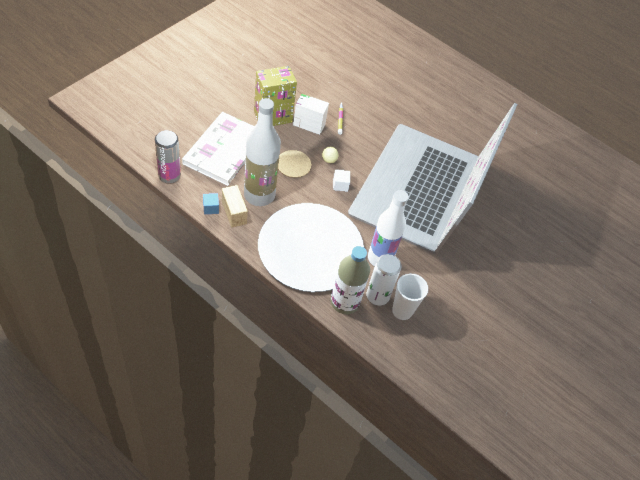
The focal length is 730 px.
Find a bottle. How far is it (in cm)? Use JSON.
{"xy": [350, 281], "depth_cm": 149.3}
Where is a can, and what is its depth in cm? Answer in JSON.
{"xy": [383, 279], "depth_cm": 153.3}
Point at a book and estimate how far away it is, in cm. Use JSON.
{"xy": [220, 149], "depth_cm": 180.4}
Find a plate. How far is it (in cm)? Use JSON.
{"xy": [307, 245], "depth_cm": 169.0}
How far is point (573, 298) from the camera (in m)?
1.696
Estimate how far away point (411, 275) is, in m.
1.559
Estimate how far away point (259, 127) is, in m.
1.561
